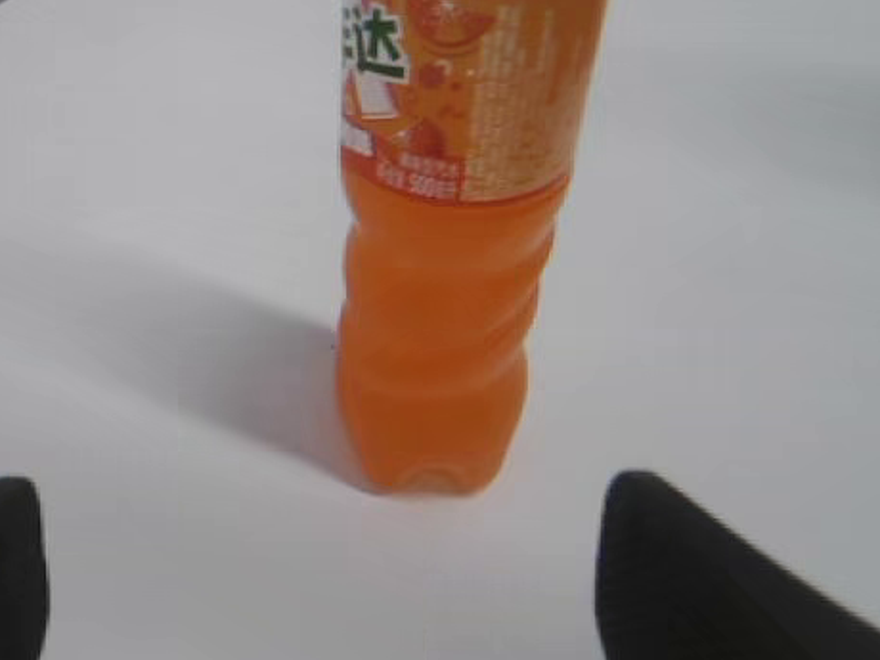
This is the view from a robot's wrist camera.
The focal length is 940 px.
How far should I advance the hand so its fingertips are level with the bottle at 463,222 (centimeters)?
13.2 centimeters

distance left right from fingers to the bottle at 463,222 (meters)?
Right 0.038 meters

